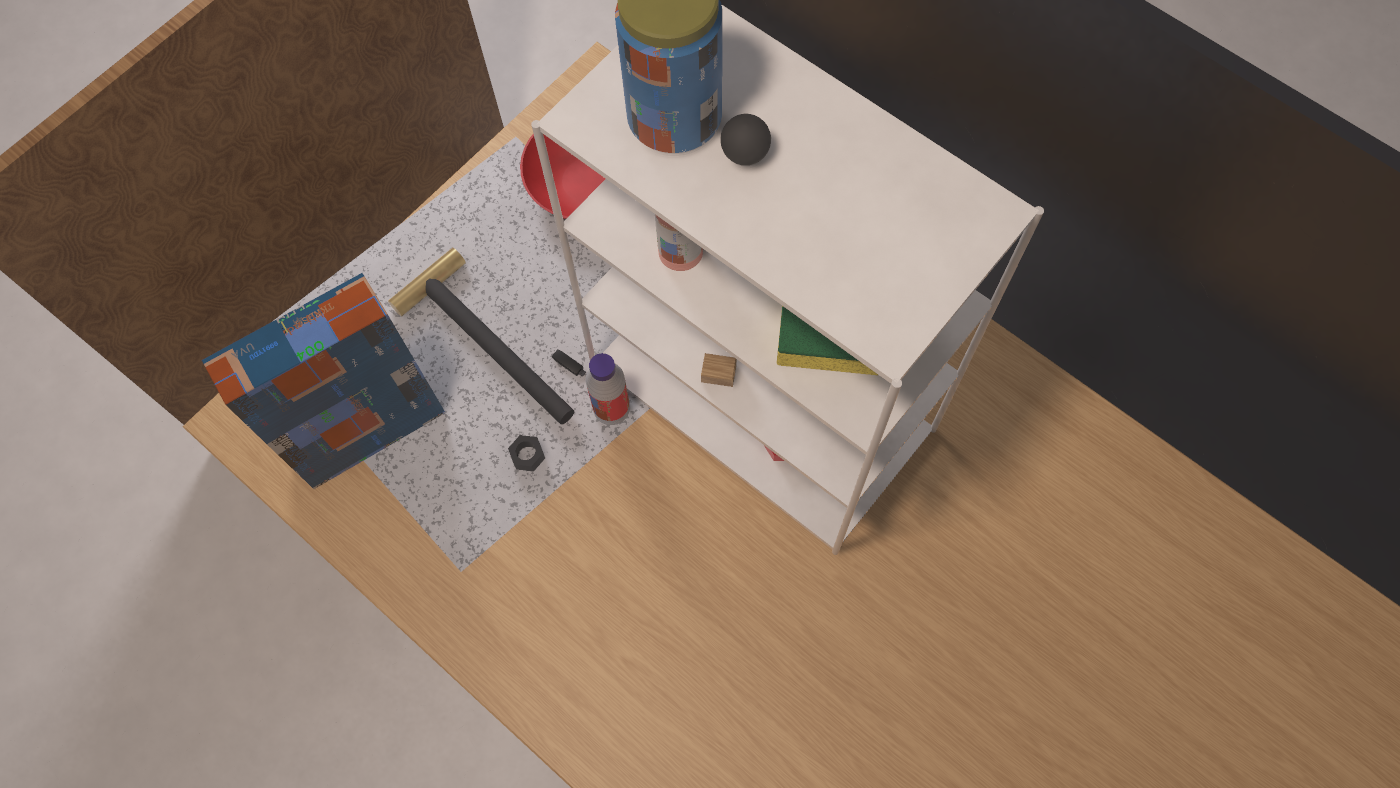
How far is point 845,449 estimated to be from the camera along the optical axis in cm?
127.4

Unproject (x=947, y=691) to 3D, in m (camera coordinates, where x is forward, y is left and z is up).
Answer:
(1.353, -0.284, -0.342)

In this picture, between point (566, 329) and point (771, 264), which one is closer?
point (771, 264)

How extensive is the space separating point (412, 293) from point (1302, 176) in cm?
103.8

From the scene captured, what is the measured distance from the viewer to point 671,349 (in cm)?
132.2

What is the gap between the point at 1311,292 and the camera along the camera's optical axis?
1274mm

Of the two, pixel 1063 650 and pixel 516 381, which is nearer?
pixel 1063 650

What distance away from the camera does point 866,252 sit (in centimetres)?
97.5

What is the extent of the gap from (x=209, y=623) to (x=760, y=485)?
3.843ft

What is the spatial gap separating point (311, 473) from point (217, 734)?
840 mm

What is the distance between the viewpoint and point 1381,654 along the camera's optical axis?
1.362 m

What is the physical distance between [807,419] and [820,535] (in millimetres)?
193

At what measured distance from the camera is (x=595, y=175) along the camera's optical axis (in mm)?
1616

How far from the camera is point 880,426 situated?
1.010 m

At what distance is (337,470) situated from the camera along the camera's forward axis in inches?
57.04

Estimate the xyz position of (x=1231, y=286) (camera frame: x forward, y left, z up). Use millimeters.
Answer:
(1355, -611, 124)

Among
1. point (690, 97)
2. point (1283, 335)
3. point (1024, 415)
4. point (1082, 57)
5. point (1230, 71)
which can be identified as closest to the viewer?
point (690, 97)
